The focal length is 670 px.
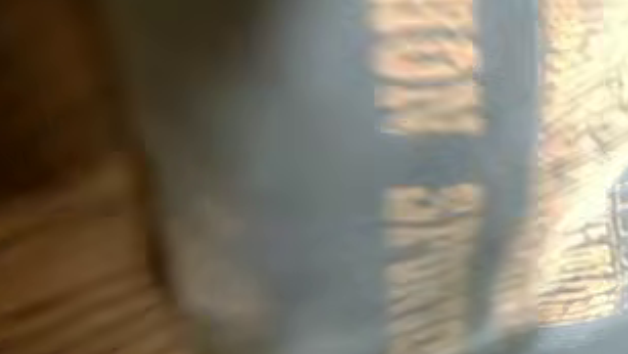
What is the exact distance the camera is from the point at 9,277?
0.12m

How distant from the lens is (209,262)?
5.19 inches

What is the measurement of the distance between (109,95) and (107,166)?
0.042 feet

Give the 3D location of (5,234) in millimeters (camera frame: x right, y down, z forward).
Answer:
(-51, 10, 120)

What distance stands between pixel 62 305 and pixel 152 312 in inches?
0.62

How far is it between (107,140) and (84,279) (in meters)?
0.03

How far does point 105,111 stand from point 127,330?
44 mm

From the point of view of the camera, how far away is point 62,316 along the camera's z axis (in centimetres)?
12.9

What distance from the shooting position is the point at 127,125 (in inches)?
4.67

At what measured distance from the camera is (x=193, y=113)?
11.9 cm

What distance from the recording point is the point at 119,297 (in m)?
0.13

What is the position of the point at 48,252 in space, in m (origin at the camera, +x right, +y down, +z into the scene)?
(-0.046, 0.013, 0.123)

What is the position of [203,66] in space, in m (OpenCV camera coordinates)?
(-0.018, -0.018, 0.115)

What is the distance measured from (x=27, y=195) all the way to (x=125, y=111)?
0.84 inches

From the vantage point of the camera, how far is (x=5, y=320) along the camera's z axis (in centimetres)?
12.6

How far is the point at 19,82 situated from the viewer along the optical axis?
111mm

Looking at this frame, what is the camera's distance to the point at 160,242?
0.422 ft

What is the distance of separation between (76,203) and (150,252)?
1.6 centimetres
